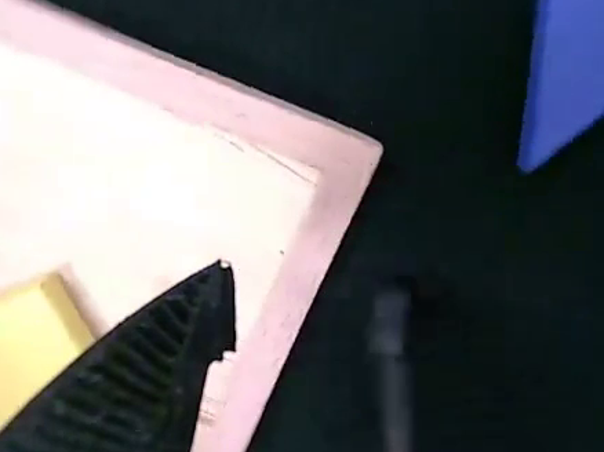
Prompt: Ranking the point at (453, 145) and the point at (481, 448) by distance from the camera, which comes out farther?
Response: The point at (453, 145)

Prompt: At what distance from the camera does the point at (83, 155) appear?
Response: 14.9 cm

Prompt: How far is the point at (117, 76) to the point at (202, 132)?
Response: 2.2 cm

